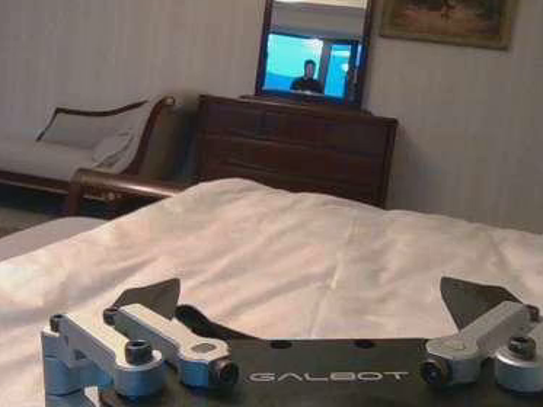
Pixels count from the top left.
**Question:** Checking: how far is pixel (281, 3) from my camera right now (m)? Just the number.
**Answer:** 3.60

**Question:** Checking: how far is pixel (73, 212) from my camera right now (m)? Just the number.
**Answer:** 1.94

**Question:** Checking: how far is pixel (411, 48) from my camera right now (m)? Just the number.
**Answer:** 3.53

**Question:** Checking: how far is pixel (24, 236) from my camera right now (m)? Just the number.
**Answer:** 1.64

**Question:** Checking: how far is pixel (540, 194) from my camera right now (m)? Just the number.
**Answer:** 3.53

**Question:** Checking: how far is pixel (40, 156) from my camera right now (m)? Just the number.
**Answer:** 3.42

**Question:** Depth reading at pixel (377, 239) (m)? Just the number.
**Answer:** 1.31

